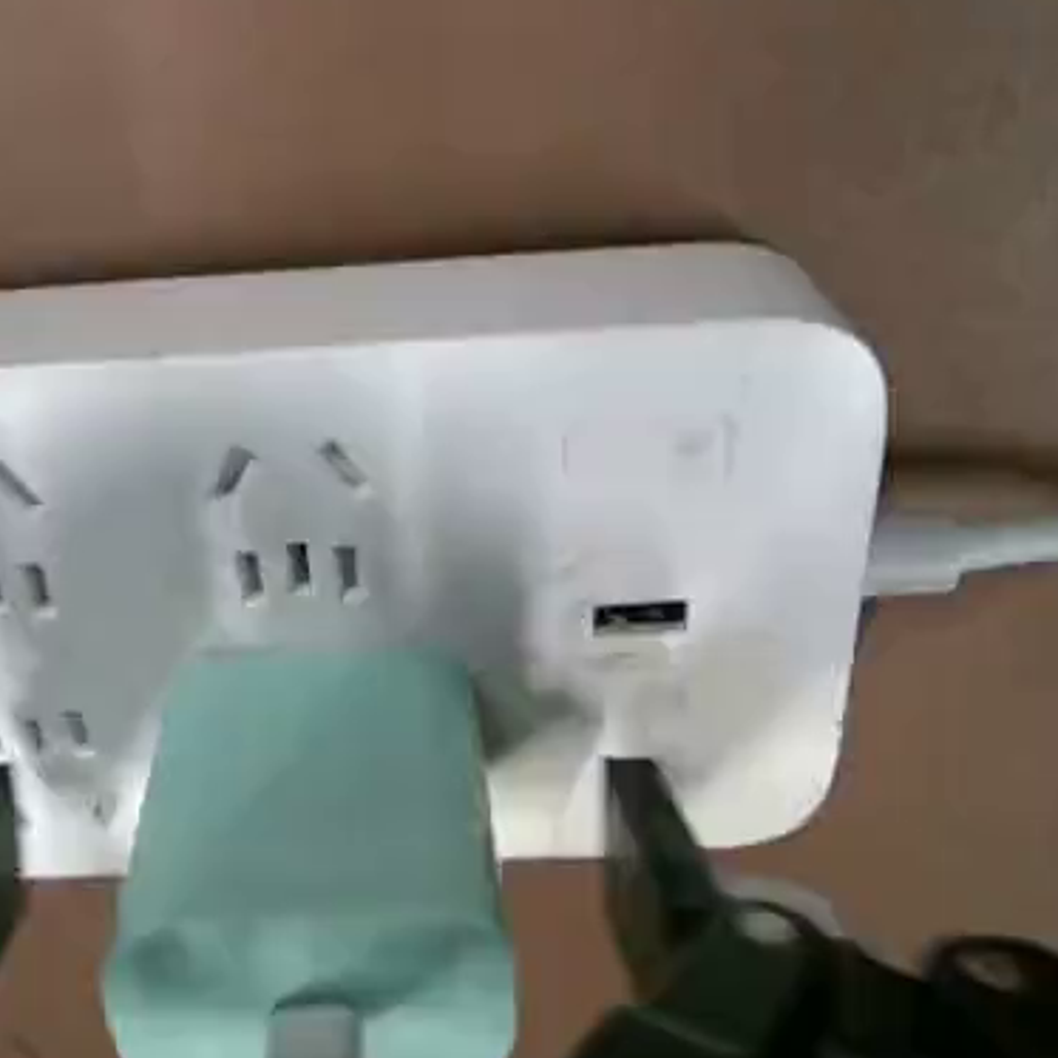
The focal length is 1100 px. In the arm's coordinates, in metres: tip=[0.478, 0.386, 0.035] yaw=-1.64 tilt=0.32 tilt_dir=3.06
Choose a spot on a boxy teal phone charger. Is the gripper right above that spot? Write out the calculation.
Boxy teal phone charger: pixel (304, 858)
Going straight down, the gripper lands at: (330, 649)
Offset right in the picture ≈ 0.001 m
Offset up in the picture ≈ 0.021 m (measured in the arm's xy plane; from this camera angle, the point appears below the landing spot)
Picture right, in the arm's axes = (cos(yaw), sin(yaw)) = (cos(-1.64), sin(-1.64)) = (-0.069, -0.998)
Picture up, in the arm's axes = (-sin(yaw), cos(yaw)) = (0.998, -0.069)
Move = offset right · picture right + offset up · picture up = 0.001 · (-0.069, -0.998) + 0.021 · (0.998, -0.069) = (0.021, -0.002) m
New position = tip + move = (0.478, 0.386) + (0.021, -0.002) = (0.499, 0.384) m
Distance to move = √(0.021² + (-0.002)²) = 0.021 m
Lined up (within 0.02 m)? 0.021 ≥ 0.02, so no
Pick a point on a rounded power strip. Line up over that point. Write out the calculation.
Rounded power strip: pixel (177, 531)
Going straight down, the gripper lands at: (330, 649)
Offset right in the picture ≈ -0.017 m
Offset up in the picture ≈ 0.041 m
Picture right, in the arm's axes = (cos(yaw), sin(yaw)) = (cos(-1.64), sin(-1.64)) = (-0.069, -0.998)
Picture up, in the arm's axes = (-sin(yaw), cos(yaw)) = (0.998, -0.069)
Move = offset right · picture right + offset up · picture up = -0.017 · (-0.069, -0.998) + 0.041 · (0.998, -0.069) = (0.042, 0.014) m
New position = tip + move = (0.478, 0.386) + (0.042, 0.014) = (0.520, 0.400) m
Distance to move = √(0.042² + 0.014²) = 0.044 m
Lined up before moving (within 0.02 m)? 0.044 ≥ 0.02, so no
